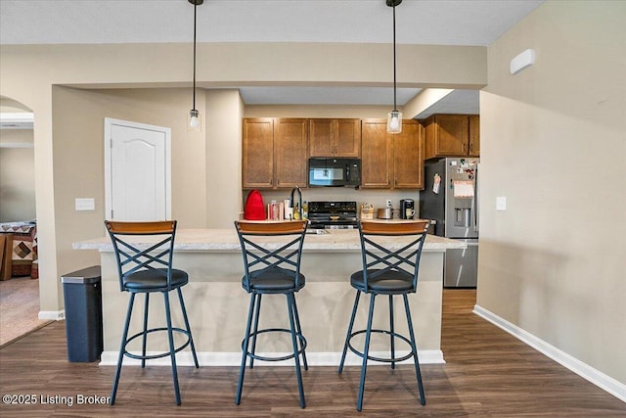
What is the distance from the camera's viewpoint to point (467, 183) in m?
4.20

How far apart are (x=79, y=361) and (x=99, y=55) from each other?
2677 millimetres

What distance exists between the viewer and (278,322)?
2.29m

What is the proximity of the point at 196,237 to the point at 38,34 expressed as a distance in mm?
2467

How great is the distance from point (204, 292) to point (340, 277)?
3.22ft

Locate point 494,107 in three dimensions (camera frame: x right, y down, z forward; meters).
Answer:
(1.75, -0.98, 3.07)

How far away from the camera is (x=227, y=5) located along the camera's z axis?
96.3 inches

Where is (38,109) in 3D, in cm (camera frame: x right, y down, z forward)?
(-263, -96, 305)

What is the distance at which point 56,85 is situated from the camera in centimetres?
307

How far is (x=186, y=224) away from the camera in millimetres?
4148

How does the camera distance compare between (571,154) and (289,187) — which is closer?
(571,154)

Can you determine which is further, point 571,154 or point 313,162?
point 313,162

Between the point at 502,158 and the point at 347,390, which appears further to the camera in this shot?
the point at 502,158

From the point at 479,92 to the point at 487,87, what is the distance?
0.75 feet

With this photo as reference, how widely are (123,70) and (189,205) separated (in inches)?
67.5

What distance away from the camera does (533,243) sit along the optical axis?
259 centimetres

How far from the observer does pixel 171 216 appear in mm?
4035

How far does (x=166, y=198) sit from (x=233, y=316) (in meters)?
2.30

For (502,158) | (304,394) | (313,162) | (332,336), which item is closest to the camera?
(304,394)

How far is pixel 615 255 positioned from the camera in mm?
1940

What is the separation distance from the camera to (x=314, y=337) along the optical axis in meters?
2.30

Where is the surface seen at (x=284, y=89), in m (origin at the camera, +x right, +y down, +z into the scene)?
(-0.38, -1.58, 4.22)

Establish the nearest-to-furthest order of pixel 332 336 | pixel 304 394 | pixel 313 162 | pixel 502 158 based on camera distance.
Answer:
pixel 304 394 → pixel 332 336 → pixel 502 158 → pixel 313 162
